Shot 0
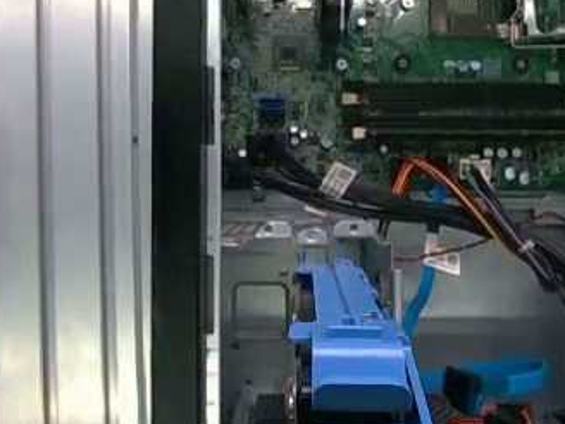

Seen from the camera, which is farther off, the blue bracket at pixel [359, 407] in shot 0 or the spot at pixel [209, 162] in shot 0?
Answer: spot at pixel [209, 162] in shot 0
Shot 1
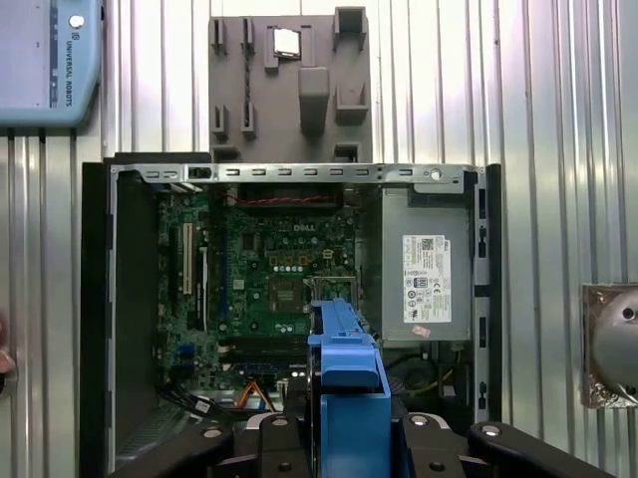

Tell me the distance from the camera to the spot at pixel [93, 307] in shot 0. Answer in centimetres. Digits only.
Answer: 45.1
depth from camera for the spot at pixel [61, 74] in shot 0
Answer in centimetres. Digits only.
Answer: 44.6
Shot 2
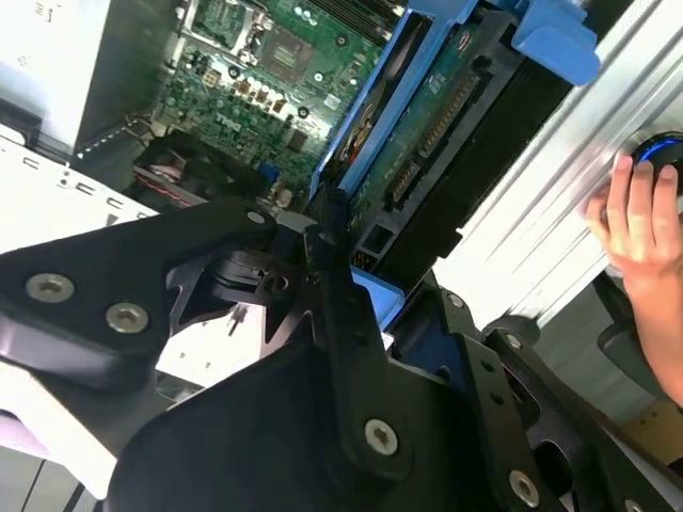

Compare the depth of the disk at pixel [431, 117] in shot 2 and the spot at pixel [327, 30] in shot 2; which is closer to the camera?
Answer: disk at pixel [431, 117] in shot 2
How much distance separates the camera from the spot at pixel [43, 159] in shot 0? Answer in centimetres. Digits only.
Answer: 44.8
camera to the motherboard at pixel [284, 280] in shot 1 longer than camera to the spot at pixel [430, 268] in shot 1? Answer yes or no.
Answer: yes
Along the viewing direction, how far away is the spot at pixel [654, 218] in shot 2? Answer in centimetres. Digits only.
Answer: 40.0
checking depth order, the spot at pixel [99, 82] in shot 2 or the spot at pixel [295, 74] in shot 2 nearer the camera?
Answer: spot at pixel [99, 82] in shot 2
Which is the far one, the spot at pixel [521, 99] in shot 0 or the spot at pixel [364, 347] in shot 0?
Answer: spot at pixel [521, 99] in shot 0
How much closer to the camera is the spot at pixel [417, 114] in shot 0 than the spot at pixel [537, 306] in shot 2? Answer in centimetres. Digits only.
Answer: 14.0
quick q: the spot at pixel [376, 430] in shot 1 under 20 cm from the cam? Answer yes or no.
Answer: yes
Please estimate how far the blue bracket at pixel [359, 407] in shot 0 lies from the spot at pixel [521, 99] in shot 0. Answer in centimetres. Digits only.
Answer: 34.0
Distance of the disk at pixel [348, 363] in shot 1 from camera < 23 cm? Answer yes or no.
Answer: yes
